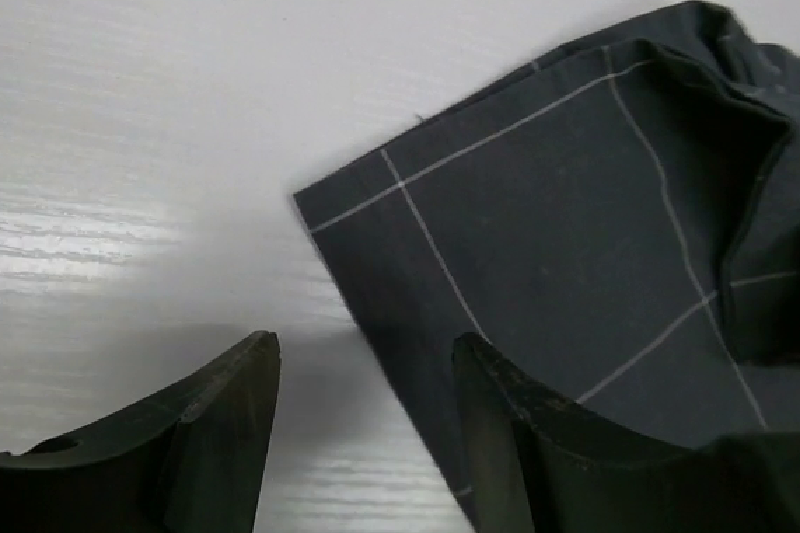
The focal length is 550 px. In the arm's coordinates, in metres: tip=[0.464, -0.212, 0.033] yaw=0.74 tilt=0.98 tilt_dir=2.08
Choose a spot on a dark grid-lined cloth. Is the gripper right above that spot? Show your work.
Dark grid-lined cloth: at (612, 213)
Going straight down, the gripper lands at: (357, 342)
Error right in the picture ~ 0.084 m
Error up in the picture ~ 0.040 m
Picture right, in the arm's axes = (cos(yaw), sin(yaw)) = (cos(0.74), sin(0.74)) = (0.738, 0.674)
Picture up, in the arm's axes = (-sin(yaw), cos(yaw)) = (-0.674, 0.738)
Move = error right * picture right + error up * picture up = 0.084 * (0.738, 0.674) + 0.040 * (-0.674, 0.738) = (0.035, 0.086) m
New position = tip + move = (0.464, -0.212) + (0.035, 0.086) = (0.499, -0.126) m
Length of the move = sqrt(0.035**2 + 0.086**2) = 0.093 m
Lined up (within 0.02 m)? 0.093 >= 0.02, so no
